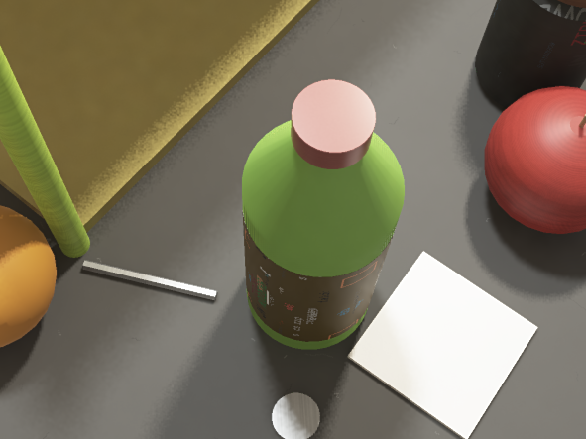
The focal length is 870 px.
Measured from the camera, the tile seen at (x=443, y=344) is 18.2 inches away.
Of the coin seen at (x=295, y=417) and the bottle seen at (x=318, y=217), the camera is closer to the bottle.
Between the surface at (x=413, y=379) and the surface at (x=53, y=45), the nearer to the camera turns out to be the surface at (x=413, y=379).
Checking the surface at (x=299, y=37) against the surface at (x=489, y=336), the farther from the camera turns out to be the surface at (x=299, y=37).
The surface at (x=113, y=37) lies at roughly 20.8 inches from the camera.
Between the tile seen at (x=443, y=344) and the coin seen at (x=295, y=417), the distance is 3.5 inches.
